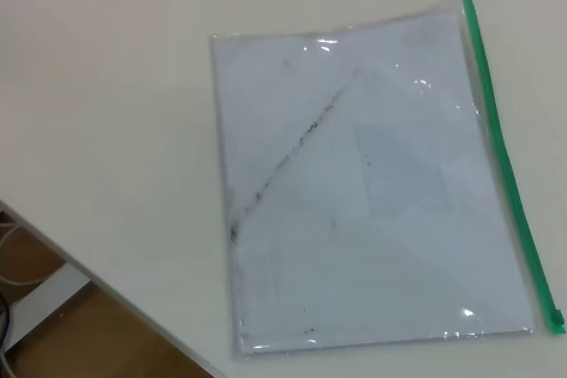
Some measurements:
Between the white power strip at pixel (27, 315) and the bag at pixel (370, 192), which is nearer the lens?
bag
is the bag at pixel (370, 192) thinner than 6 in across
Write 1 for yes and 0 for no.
0
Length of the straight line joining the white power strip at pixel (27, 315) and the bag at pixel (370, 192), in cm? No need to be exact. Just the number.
109
